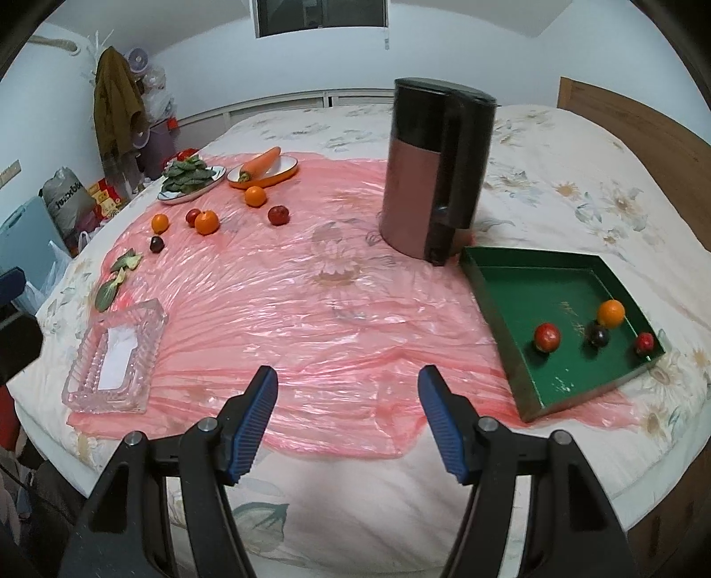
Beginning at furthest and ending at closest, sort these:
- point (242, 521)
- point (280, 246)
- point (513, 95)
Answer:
point (513, 95), point (280, 246), point (242, 521)

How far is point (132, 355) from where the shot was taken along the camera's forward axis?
222 mm

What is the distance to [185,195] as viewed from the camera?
1.656 ft

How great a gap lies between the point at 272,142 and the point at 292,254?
0.644m

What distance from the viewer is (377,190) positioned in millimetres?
483

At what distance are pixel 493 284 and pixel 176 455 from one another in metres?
0.353

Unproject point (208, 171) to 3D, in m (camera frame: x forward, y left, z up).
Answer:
(0.547, 0.336, 0.304)

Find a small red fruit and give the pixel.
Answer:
(644,343)

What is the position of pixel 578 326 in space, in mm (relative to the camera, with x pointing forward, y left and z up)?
(257, -296, -36)

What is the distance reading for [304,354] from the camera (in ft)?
0.777

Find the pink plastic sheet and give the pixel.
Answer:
(311, 320)

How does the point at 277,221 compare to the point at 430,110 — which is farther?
the point at 277,221

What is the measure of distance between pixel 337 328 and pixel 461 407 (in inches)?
7.22

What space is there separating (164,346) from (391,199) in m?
0.341

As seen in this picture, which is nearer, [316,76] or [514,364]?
[514,364]

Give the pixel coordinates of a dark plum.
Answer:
(597, 335)

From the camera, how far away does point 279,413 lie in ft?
0.654

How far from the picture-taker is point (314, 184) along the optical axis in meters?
0.510

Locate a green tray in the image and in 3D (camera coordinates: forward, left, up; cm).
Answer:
(511, 285), at (31.1, -21.4, 1.7)

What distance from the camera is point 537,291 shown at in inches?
11.91

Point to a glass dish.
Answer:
[113, 356]

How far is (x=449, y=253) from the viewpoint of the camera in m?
0.353
